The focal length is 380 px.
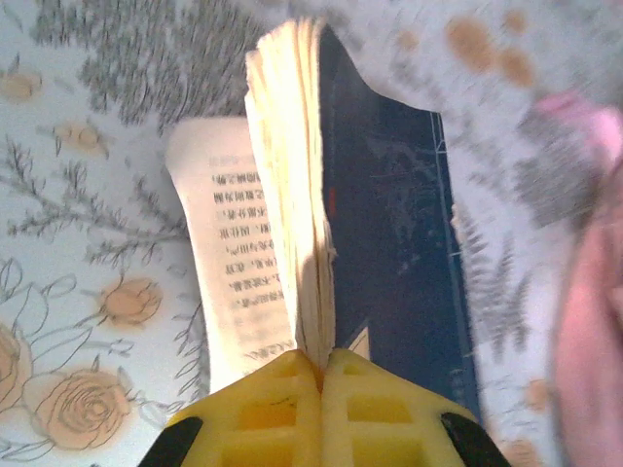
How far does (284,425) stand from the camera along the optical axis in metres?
0.073

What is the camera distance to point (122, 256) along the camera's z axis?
0.147m

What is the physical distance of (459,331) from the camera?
0.199 meters

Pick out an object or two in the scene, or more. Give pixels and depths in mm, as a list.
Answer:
- navy cover [389, 243]: 183 mm

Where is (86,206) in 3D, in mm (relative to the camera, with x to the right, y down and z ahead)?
(-88, -11, 145)

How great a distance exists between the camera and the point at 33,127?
14.3 cm

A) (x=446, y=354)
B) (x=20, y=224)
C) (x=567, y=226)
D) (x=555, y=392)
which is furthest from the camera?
(x=567, y=226)

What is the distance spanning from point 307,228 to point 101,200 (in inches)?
3.79

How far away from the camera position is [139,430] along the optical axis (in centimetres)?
13.9

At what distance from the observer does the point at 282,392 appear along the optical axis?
0.072 m

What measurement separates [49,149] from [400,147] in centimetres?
15.9

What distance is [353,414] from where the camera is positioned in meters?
0.072

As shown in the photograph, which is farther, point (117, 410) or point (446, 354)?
point (446, 354)

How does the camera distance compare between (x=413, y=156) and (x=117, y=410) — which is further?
(x=413, y=156)

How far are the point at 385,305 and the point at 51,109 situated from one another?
0.161m

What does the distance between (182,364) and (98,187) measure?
7.7cm

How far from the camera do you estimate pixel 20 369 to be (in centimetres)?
12.9

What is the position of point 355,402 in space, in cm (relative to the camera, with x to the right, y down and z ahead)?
(0.8, 3.2, 7.1)
